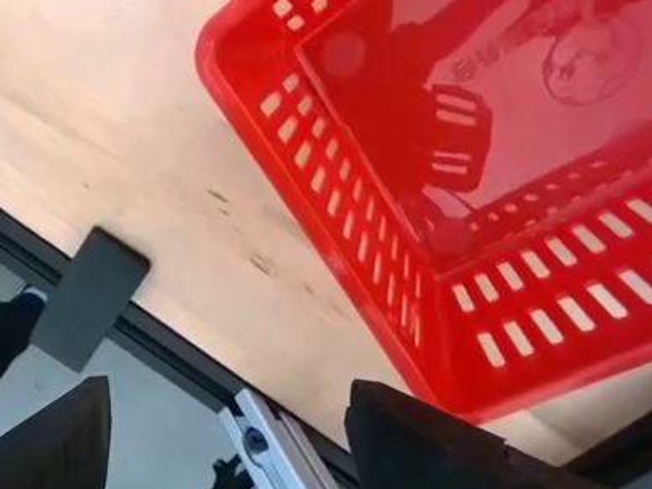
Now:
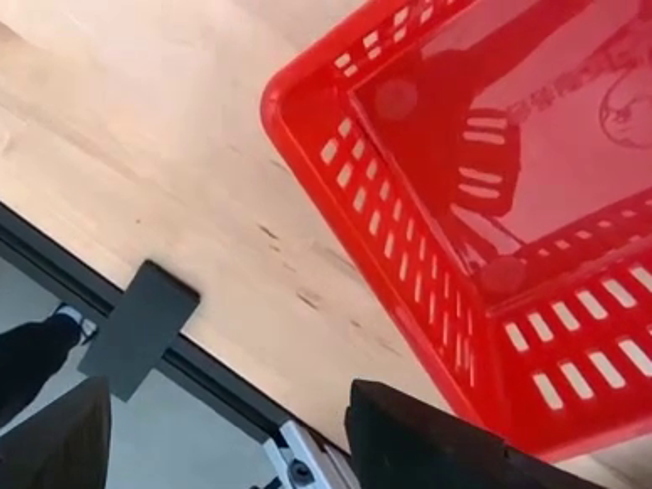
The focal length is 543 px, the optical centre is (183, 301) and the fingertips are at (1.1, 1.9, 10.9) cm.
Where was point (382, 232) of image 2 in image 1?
[326, 191]
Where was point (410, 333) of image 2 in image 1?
[356, 295]
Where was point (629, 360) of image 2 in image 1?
[567, 316]
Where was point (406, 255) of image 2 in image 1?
[351, 215]
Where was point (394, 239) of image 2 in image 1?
[339, 198]
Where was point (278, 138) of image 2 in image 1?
[214, 88]
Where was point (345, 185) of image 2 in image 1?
[287, 141]
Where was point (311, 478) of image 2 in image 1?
[265, 445]
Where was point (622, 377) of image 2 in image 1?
[560, 333]
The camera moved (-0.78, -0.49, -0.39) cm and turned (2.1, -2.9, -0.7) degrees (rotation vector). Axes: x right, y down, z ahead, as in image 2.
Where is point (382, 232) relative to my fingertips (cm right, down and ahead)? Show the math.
Match in image 1: (326, 191)
Lens distortion: small
With the camera's turn undone = (326, 191) rotated by (-2.1, 2.9, 0.7) degrees = (356, 212)
Shift in x = 356 - 382 = -26 px
Pixels from centre = 356 - 183 = 173 px
Depth = (focal length * move right - pixels from centre * move ahead) / shift = (543 * (-0.78) - 173 * (-0.39)) / (-26) = (-423.54 - (-67.47)) / (-26) = -356.07 / (-26) = 13.7 cm
Right of the camera = (x - centre x) * depth / focal length = (382 - 183) * 13.7 / 543 = 5.0 cm
Down from the camera = (y - centre y) * depth / focal length = (232 - 301) * 13.7 / 543 = -1.7 cm
Offset = (right, down, depth) - fingertips = (5.0, -1.7, 13.7) - (1.1, 1.9, 10.9) = (3.9, -3.6, 2.8) cm
Would closing now pinch that exact spot? no
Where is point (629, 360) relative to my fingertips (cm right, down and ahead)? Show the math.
Match in image 1: (567, 316)
Lens distortion: small
With the camera's turn undone = (567, 316) rotated by (-2.1, 2.9, 0.7) degrees = (610, 342)
Shift in x = 610 - 629 = -19 px
Pixels from centre = 610 - 183 = 427 px
Depth = (focal length * move right - pixels from centre * move ahead) / shift = (543 * (-0.78) - 427 * (-0.39)) / (-19) = (-423.54 - (-166.53)) / (-19) = -257.01 / (-19) = 13.5 cm
Right of the camera: about 11.3 cm
Down from the camera: about 1.5 cm
Offset = (right, down, depth) - fingertips = (11.3, 1.5, 13.5) - (1.1, 1.9, 10.9) = (10.2, -0.4, 2.6) cm
Would closing now pinch that exact spot? no
